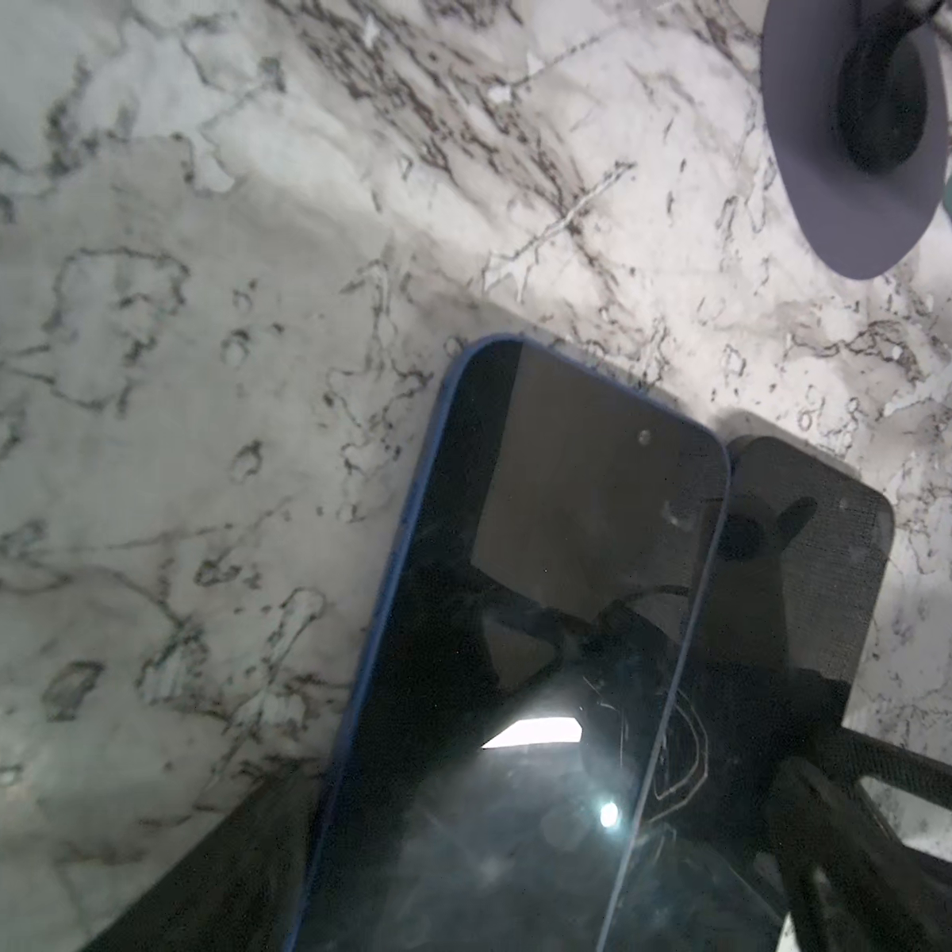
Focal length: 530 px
Which one, up or down in the camera frame, makes the tool point straight at the phone at 533,619?
Answer:
Up
Does the TCP fall short of the phone at 533,619 after 0.038 metres along its heading? Answer yes or no.
Answer:
No
